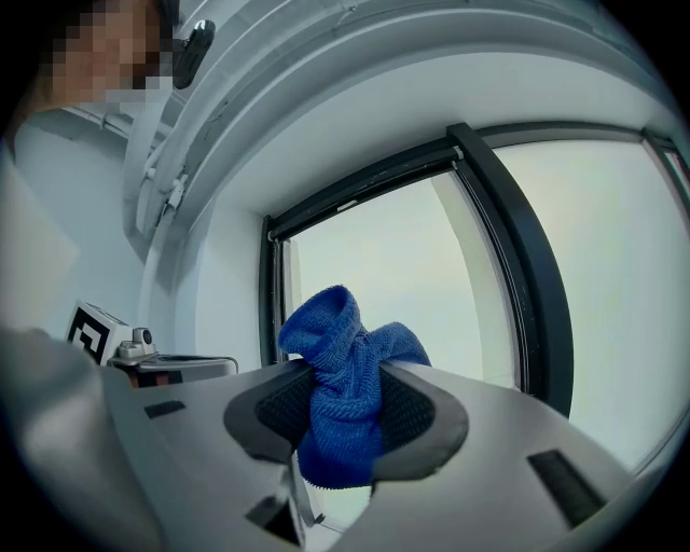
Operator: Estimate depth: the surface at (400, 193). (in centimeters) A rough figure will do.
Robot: 58 centimeters.
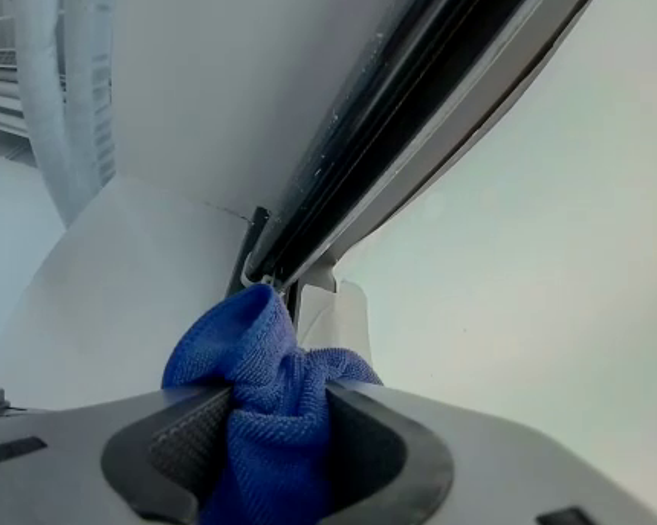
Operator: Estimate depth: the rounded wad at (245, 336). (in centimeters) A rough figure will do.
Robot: 9 centimeters.
